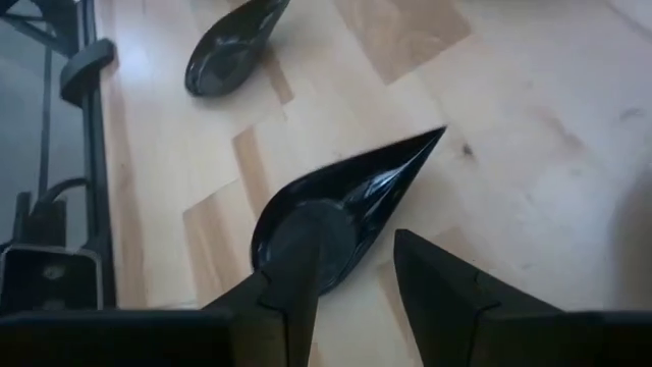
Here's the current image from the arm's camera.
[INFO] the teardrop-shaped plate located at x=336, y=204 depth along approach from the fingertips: 0.027 m
